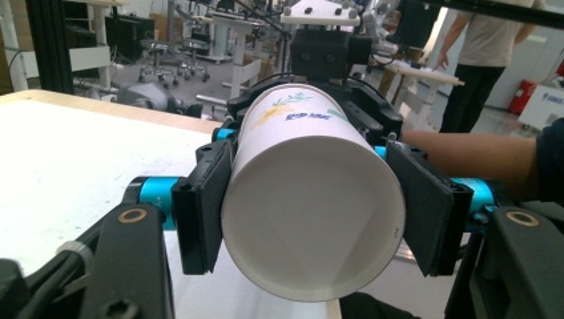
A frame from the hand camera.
What is the depth value of the spot at 4,212? Reply in plain English.
The spot at 4,212 sits 25.8 centimetres from the camera.
Can you tell how far the spot at 236,299 is from the camera? Reply in plain English.
Along the camera's viewing axis, the spot at 236,299 is 22.4 centimetres out.
Quick one: depth of the spot at 413,71? Reply in plain English.
The camera sees the spot at 413,71 at a depth of 252.3 centimetres.
The spot at 170,197 vs the spot at 504,148: is the first one nearer the camera? (Y/N)
Y
